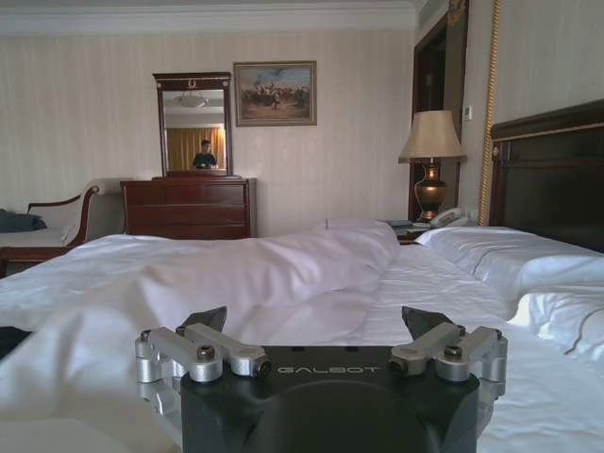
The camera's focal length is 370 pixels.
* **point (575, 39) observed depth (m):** 1.44
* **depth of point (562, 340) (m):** 0.80
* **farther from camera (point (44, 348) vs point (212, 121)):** point (212, 121)
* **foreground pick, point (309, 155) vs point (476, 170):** point (476, 170)
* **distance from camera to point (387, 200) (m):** 3.74
